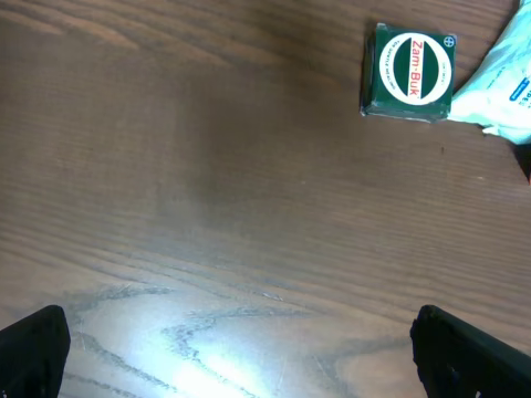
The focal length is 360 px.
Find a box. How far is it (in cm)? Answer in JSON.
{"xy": [409, 55], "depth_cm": 26.2}
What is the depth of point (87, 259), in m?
0.275
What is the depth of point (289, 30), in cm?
29.1
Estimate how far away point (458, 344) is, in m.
0.073
